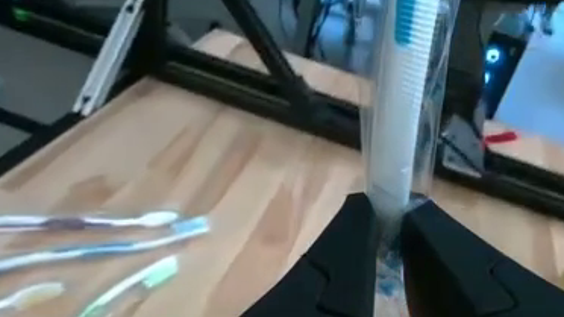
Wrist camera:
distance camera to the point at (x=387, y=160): 9.6 centimetres
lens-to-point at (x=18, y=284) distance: 40.3 centimetres
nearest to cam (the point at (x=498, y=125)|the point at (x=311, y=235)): The point at (x=311, y=235)
